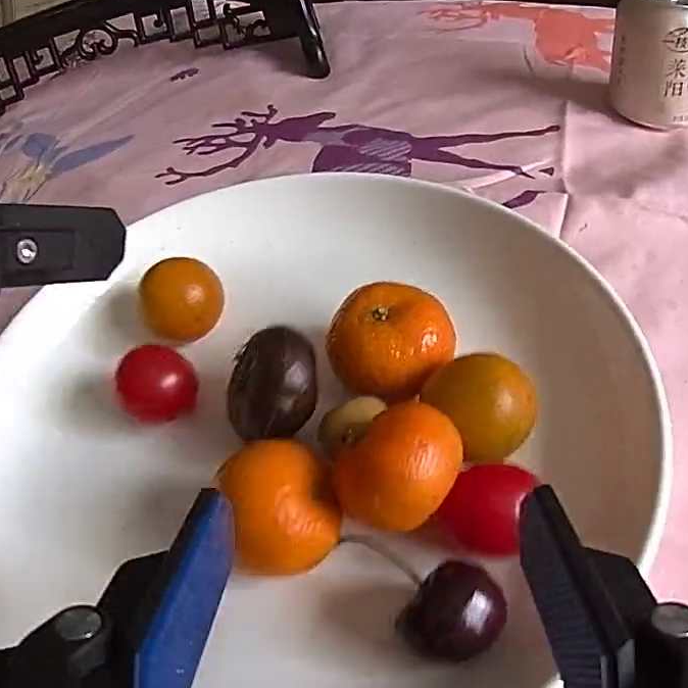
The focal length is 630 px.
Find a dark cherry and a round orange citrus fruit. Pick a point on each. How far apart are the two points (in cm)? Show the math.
Dark cherry: pixel (453, 618), depth ~ 15.2 cm
Round orange citrus fruit: pixel (391, 336), depth ~ 20.9 cm
Difference across the image ~ 7.5 cm
Depth difference = 20.9 - 15.2 = 5.7 cm
Straight-line distance = sqrt(difference across the image**2 + depth difference**2) = sqrt(7.5**2 + 5.7**2) = 9.4 cm
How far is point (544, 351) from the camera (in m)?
0.228
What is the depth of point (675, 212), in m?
0.289
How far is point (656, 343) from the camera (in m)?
0.242
